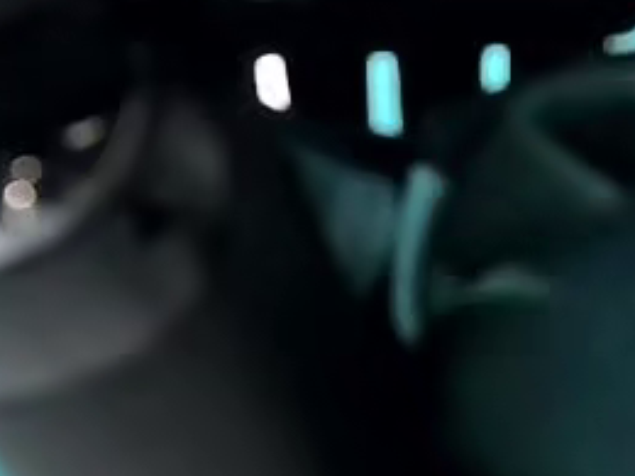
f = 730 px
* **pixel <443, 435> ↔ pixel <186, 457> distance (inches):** 1.1
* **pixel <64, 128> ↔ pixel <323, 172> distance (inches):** 0.9
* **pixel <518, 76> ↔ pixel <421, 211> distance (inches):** 0.7
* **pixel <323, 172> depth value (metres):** 0.072
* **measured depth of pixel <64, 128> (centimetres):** 6.4
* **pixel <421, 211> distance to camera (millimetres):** 78
